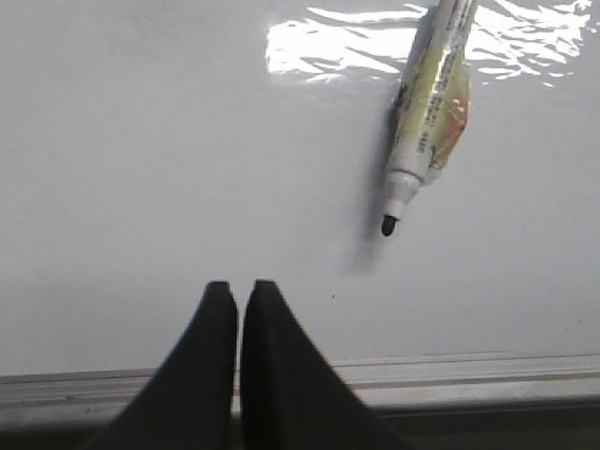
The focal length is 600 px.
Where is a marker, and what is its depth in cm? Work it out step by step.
Location: (431, 98)
Opposite edges: (402, 92), (468, 103)
Size in pixels = sqrt((468 - 402)^2 + (103 - 92)^2) = 67 px
Physical size: about 2.8 cm
Depth = focal length * physical size / size in pixels = 600 * 2.8 / 67 = 25.1 cm
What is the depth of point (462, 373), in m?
0.234
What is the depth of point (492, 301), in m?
0.245
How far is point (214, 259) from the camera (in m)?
0.247
